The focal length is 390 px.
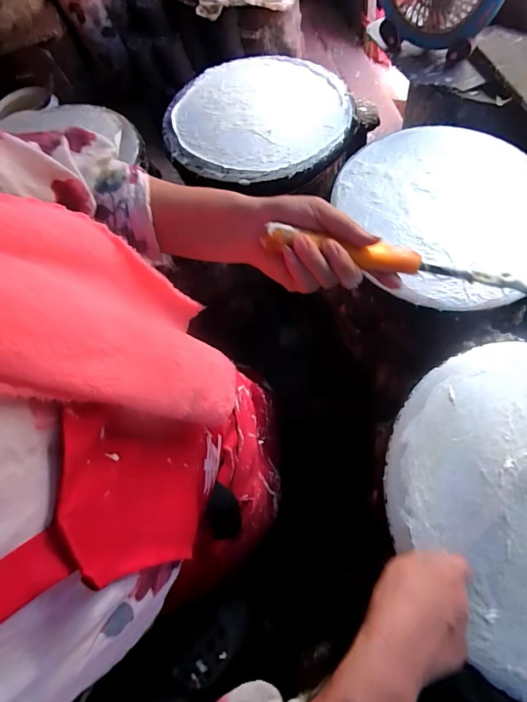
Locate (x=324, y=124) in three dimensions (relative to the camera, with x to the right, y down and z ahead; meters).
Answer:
(0.123, -0.445, 0.695)

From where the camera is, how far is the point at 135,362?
0.827ft

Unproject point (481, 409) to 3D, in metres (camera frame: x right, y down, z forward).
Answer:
(0.282, 0.068, 0.477)

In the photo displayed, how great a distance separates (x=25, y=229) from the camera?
0.224 metres

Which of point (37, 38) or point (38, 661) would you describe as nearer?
point (38, 661)

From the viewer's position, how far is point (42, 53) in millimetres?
1750

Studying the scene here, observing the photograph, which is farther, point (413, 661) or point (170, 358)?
point (413, 661)

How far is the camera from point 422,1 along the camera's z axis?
2.159 feet

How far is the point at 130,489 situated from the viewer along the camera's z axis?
0.281m

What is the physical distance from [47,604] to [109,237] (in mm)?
207

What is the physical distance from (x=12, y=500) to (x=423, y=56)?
1011mm

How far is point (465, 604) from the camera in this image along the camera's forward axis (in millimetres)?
350

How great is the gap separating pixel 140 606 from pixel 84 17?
2.402m

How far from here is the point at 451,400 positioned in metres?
0.490

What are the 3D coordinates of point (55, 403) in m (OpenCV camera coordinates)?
(-0.105, 0.022, 0.234)

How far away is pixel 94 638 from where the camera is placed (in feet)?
0.863

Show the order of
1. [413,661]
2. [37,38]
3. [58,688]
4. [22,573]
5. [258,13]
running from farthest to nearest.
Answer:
[37,38]
[258,13]
[413,661]
[58,688]
[22,573]

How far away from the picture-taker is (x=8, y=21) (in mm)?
1655

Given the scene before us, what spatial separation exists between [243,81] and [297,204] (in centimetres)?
64.8

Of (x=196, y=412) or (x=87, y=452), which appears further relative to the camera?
(x=196, y=412)

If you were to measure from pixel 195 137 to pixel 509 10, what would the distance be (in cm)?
72.5

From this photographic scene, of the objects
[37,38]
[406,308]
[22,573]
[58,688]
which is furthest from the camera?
[37,38]
